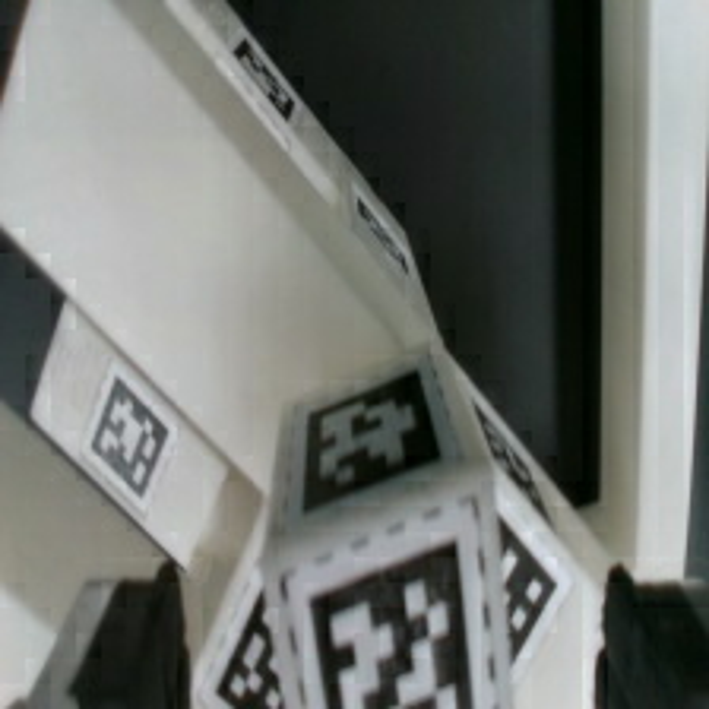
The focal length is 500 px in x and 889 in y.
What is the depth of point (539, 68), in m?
0.185
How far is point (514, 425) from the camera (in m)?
0.212
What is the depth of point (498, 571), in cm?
6.7
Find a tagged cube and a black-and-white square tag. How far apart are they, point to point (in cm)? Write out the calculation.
Tagged cube: at (381, 555), depth ≈ 6.6 cm
Black-and-white square tag: at (128, 441), depth ≈ 17.1 cm
Difference in the image plane ≈ 8.2 cm
Depth difference = 17.1 - 6.6 = 10.5 cm
Distance = sqrt(difference in the image plane^2 + depth difference^2) = sqrt(8.2^2 + 10.5^2) = 13.3 cm
